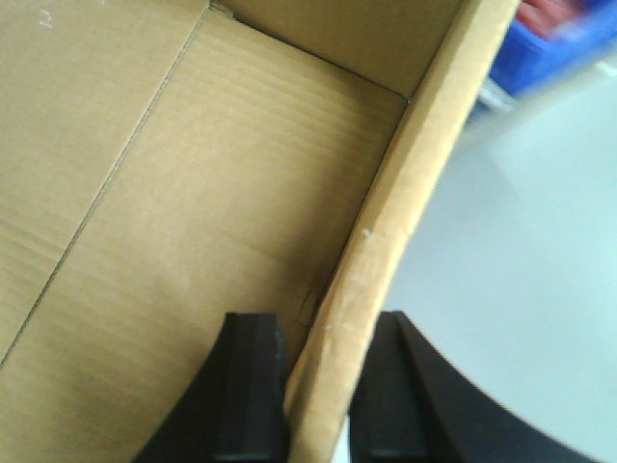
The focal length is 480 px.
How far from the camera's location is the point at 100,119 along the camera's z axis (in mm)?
290

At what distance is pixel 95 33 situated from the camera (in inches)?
12.11

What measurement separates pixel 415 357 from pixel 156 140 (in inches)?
9.38

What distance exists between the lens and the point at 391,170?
0.114m

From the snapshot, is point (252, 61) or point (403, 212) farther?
point (252, 61)

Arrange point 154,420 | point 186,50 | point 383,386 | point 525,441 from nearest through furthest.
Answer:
1. point 525,441
2. point 383,386
3. point 154,420
4. point 186,50

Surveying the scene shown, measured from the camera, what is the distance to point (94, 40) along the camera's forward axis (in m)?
0.306

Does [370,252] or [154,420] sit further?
[154,420]

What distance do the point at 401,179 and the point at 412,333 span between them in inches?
1.27

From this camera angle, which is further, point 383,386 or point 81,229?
point 81,229

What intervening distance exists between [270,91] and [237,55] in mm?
35

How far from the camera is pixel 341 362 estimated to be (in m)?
0.086

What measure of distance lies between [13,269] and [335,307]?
247mm

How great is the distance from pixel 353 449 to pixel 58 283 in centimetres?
23.7

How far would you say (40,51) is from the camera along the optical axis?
0.998 feet

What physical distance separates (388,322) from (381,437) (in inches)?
1.19

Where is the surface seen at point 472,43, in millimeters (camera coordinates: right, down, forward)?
(39, -41, 115)

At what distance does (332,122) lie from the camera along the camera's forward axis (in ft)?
0.951

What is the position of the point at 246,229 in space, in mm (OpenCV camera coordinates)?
(-36, 8, 275)

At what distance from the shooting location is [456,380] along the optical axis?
0.079 meters

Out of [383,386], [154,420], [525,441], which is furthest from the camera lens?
[154,420]

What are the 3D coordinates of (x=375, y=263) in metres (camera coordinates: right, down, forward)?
(0.013, 0.010, 0.095)

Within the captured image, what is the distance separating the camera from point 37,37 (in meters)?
0.307
